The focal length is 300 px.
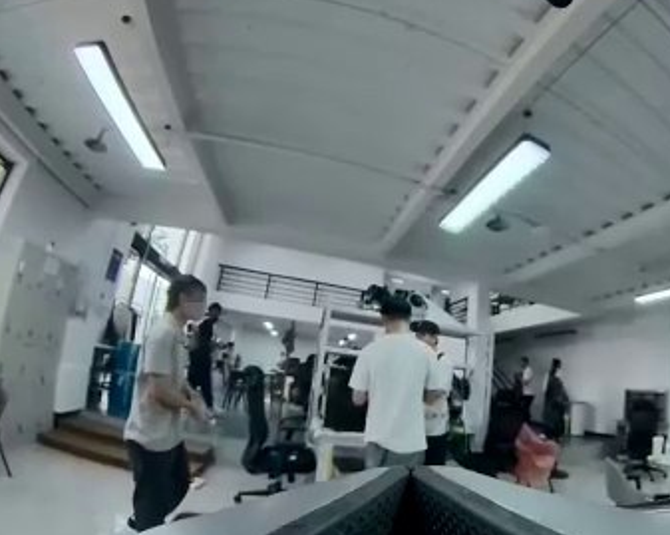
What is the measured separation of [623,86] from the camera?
111.3 cm

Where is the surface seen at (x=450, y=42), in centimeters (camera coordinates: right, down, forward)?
(53.0, -118.9, 133.5)

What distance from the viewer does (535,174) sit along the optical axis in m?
1.990

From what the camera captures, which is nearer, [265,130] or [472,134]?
[472,134]

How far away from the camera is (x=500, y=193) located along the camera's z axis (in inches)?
70.90

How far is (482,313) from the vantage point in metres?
3.502

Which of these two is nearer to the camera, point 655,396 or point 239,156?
point 239,156

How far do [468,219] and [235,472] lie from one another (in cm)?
310.7

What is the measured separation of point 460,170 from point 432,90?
2.481ft

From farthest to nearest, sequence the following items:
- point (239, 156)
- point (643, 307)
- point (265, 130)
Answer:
1. point (643, 307)
2. point (239, 156)
3. point (265, 130)

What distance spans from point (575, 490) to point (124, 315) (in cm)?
645.2

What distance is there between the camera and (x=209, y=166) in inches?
102.32

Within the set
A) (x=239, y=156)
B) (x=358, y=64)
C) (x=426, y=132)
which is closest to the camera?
(x=358, y=64)

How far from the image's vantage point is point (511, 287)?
372.2cm

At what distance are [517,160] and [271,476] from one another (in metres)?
2.719

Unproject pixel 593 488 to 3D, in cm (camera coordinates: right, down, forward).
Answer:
(288.5, 247.5, 203.4)

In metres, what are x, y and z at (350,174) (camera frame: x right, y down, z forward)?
(0.120, -0.794, 2.554)

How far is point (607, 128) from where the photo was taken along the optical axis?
1.391 metres

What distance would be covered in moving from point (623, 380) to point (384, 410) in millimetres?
5226

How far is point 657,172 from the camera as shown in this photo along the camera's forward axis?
1.462 m

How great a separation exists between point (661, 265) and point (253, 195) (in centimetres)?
484.2

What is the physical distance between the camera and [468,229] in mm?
2979

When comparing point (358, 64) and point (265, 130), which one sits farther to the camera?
point (265, 130)
